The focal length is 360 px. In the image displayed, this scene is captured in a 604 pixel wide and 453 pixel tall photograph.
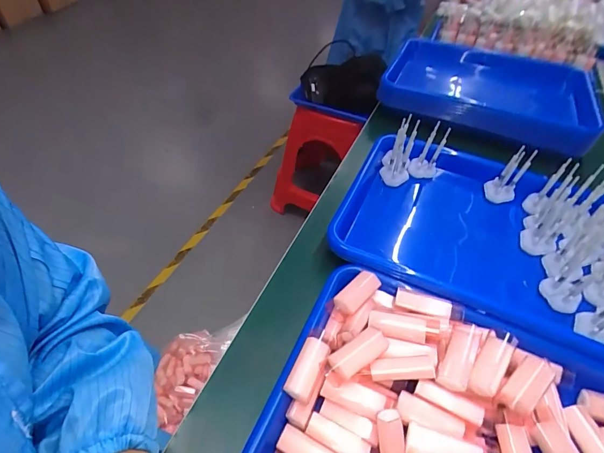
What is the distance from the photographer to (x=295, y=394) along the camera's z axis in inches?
11.31

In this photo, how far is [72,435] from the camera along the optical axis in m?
0.221

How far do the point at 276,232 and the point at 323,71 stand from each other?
633 mm

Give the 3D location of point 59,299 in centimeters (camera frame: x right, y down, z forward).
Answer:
(-19.1, 5.7, 27.0)

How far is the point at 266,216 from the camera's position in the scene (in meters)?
1.481

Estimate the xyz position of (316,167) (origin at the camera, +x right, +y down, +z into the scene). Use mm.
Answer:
(56, -248, 1524)

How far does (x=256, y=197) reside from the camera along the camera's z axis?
147.2 centimetres

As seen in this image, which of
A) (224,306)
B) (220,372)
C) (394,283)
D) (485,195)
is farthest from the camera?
(224,306)

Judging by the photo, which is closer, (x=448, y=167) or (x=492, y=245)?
(x=492, y=245)

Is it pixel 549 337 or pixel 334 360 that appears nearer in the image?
pixel 334 360

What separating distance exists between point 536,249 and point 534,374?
0.595ft

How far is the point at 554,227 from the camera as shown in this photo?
17.32 inches

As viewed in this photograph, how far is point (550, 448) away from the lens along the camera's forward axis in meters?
0.298

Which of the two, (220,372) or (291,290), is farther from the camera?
(291,290)

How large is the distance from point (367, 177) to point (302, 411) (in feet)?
1.016

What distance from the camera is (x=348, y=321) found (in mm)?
345

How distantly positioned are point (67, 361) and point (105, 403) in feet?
0.154

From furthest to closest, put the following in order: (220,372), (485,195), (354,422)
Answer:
(485,195) > (220,372) > (354,422)

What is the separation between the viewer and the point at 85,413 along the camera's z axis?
22.5 cm

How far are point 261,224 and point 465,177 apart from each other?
1.048m

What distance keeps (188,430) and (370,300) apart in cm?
20.0

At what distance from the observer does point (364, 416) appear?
0.964 feet

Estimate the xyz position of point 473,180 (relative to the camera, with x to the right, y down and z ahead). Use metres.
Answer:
(0.235, -0.063, 0.519)
